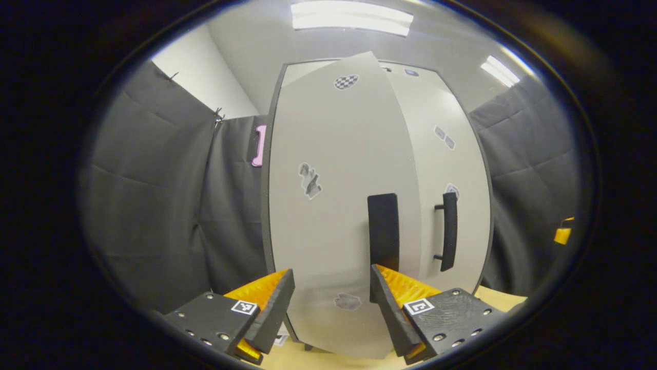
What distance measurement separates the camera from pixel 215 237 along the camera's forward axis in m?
0.793

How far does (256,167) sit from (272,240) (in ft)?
2.754

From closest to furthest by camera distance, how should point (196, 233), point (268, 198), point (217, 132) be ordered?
point (268, 198) < point (196, 233) < point (217, 132)

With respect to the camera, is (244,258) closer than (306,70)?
No

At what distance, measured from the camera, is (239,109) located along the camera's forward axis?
191.7 cm

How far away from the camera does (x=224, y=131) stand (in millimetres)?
1012

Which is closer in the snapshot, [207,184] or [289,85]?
[289,85]

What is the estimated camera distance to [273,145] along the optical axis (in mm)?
320

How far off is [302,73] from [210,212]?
0.980m

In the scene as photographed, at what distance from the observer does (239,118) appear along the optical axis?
106.9 centimetres

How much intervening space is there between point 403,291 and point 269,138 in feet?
1.212

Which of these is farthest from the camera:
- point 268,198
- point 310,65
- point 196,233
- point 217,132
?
point 217,132

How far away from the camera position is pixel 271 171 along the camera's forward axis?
310mm

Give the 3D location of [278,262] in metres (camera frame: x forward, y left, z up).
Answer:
(0.271, 0.092, -0.160)

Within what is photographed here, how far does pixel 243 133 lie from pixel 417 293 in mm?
1293

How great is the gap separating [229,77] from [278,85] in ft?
7.173

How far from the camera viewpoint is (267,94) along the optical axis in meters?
2.228

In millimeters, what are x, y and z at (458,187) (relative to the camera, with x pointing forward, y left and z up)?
(252, -259, -1)

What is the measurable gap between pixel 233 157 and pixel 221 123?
408 mm

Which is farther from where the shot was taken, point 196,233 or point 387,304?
point 196,233

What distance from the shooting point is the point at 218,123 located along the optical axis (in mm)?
1021

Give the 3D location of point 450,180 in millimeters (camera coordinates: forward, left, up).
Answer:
(251, -235, 16)

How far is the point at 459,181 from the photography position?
255 millimetres
